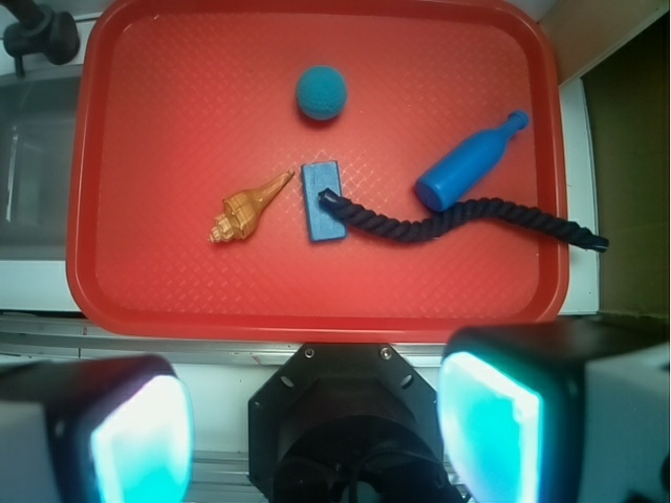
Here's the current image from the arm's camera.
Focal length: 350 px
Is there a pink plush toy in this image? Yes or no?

No.

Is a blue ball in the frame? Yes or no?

Yes.

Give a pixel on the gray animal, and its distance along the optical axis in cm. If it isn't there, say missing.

missing

